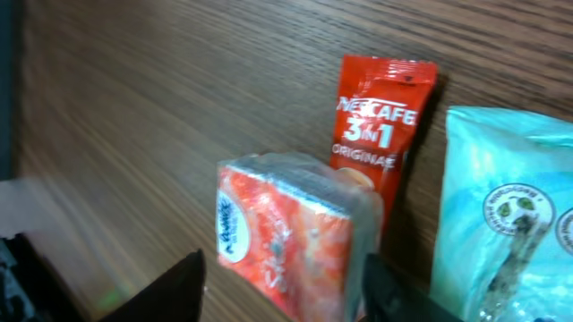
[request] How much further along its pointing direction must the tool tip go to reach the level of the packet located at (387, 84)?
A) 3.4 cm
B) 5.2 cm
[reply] A
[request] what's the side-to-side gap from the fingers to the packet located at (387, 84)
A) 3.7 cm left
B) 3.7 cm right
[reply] B
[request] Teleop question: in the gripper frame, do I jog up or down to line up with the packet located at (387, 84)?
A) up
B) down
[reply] A
